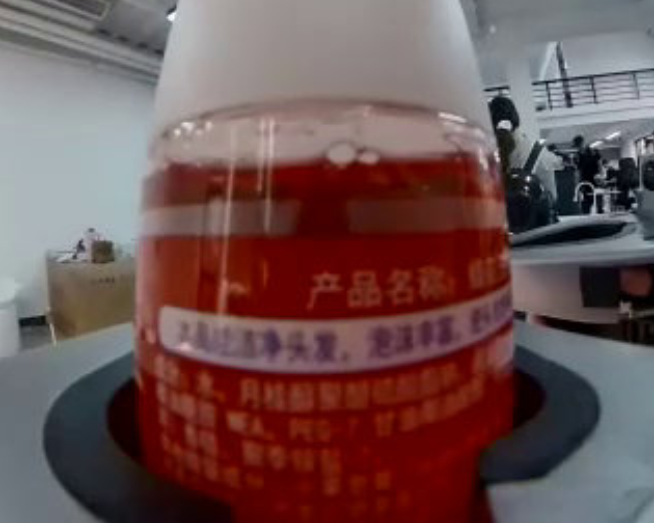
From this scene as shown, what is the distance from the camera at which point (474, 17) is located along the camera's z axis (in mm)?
2116

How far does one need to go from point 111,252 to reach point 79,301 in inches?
21.65

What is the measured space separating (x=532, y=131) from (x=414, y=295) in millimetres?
3445

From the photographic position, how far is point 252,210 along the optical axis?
45 mm

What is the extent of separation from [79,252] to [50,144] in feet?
3.47

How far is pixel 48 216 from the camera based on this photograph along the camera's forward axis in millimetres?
2340

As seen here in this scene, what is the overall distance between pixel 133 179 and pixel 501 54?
4242 mm

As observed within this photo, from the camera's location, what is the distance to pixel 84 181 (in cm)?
256.2

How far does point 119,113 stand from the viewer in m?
2.71

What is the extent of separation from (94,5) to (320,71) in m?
3.08

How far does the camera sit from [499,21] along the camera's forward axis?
2.41 meters

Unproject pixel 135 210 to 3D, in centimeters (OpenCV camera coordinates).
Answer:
(-209.0, -44.8, 311.3)

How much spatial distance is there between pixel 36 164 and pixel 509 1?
4.80m

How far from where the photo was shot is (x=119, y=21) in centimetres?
214.9

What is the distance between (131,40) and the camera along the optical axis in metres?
2.54

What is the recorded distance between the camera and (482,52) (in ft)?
8.69

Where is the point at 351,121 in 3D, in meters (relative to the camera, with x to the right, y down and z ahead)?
(0.004, -0.020, 0.043)

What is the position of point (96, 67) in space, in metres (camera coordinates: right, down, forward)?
(-2.428, -1.802, 2.330)
